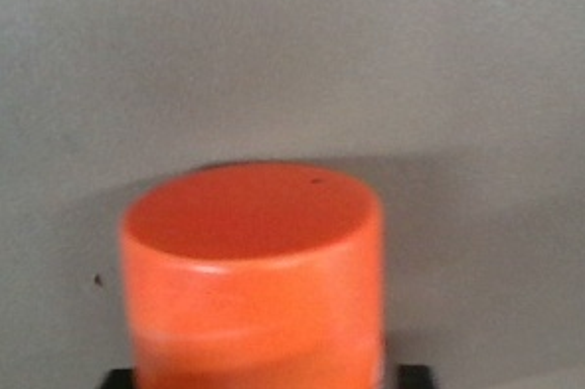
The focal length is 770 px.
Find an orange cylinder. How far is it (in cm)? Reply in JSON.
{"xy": [250, 261], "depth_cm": 12.1}
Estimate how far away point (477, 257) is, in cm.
16.4
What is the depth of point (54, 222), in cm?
15.8
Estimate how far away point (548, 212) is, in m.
0.162
